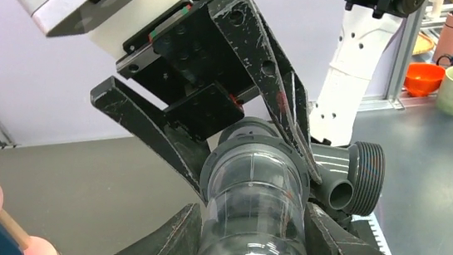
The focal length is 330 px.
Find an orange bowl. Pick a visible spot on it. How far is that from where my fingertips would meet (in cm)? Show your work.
Where the fingertips would meet: at (252, 212), depth ≈ 14.9 cm
Orange bowl: at (424, 78), depth ≈ 80.8 cm
Forward = object depth - fingertip depth = 80.8 - 14.9 = 65.9 cm
Right of the fingertips ≈ 43.6 cm
Down from the fingertips ≈ -25.1 cm
Straight-line distance = sqrt(forward^2 + right^2 + down^2) = sqrt(65.9^2 + 43.6^2 + (-25.1)^2) = 82.9 cm
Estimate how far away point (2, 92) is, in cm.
75.5
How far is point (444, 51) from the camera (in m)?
0.870
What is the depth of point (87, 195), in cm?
66.6
